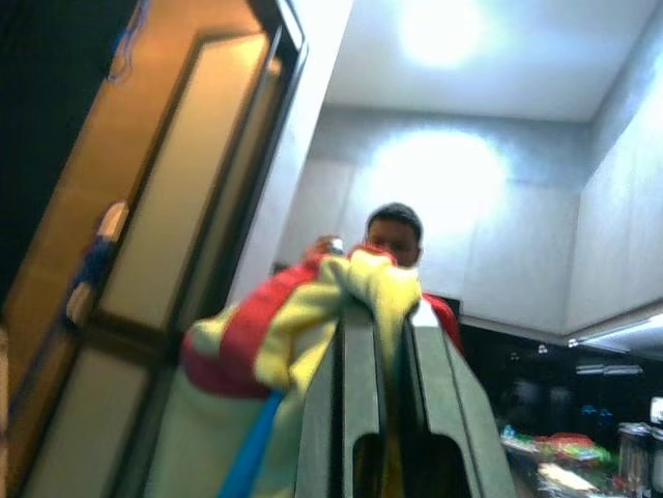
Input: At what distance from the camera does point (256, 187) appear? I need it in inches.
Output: 44.8
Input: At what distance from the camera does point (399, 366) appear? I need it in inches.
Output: 3.2
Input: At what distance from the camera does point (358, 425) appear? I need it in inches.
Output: 2.6
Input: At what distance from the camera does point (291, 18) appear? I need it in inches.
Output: 51.4
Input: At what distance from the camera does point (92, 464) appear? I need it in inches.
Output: 34.8
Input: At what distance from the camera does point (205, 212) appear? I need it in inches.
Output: 41.8
